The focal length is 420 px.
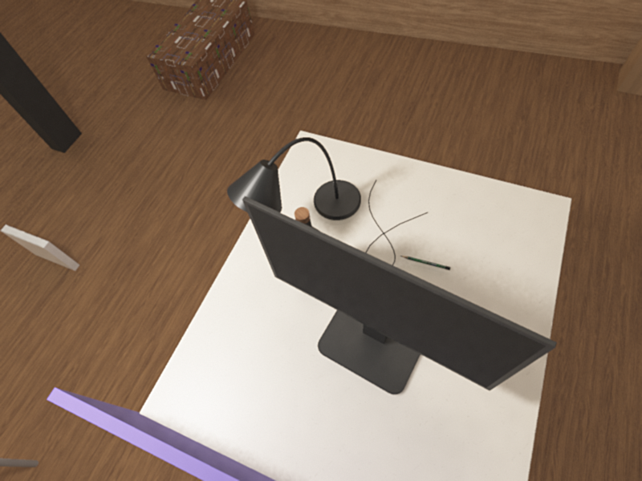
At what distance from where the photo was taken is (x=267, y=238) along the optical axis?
2.549 feet

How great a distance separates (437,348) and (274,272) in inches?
14.96

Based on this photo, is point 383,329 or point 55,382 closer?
point 383,329

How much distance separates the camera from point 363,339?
38.32 inches

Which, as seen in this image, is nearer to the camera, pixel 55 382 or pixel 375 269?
pixel 375 269

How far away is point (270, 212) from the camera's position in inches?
26.59

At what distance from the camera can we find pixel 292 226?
67.0 centimetres

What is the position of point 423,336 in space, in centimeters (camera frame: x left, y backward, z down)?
(-18.6, -75.5, 17.4)

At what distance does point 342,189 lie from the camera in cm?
118.3

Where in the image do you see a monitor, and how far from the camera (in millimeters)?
(391, 311), 740 millimeters

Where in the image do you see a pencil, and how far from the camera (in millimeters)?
(427,262), 1059 millimeters

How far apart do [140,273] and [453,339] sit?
1910 mm

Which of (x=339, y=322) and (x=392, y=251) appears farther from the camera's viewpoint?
(x=392, y=251)

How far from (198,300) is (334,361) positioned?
1.31 metres

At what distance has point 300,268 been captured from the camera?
0.81 m

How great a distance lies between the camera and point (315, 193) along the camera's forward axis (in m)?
1.18

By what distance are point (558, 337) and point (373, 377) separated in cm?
134.3

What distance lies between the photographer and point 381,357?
0.95 metres

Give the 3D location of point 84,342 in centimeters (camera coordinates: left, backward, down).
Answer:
(115.6, -203.4, 50.1)
